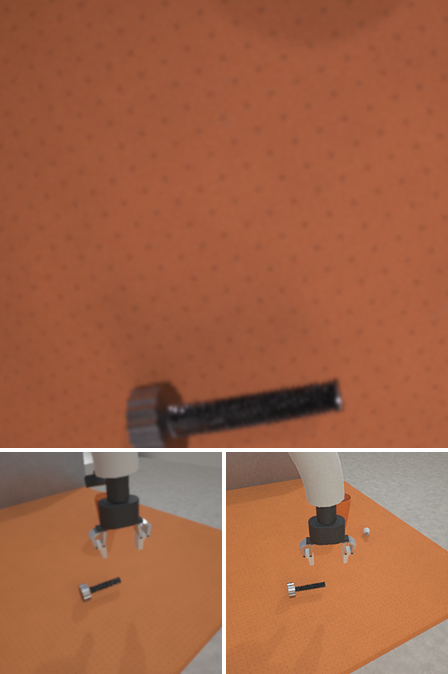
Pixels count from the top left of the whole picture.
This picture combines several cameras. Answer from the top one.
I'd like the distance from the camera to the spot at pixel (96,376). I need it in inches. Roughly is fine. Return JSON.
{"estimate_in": 9}
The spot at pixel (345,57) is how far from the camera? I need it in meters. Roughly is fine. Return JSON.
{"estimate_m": 0.18}
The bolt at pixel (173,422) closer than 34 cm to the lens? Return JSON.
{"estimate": true}
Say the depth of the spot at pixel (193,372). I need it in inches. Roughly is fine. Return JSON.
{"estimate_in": 9}
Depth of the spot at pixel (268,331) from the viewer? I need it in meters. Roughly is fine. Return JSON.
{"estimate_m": 0.22}
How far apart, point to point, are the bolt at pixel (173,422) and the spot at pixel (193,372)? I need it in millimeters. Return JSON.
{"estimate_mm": 28}
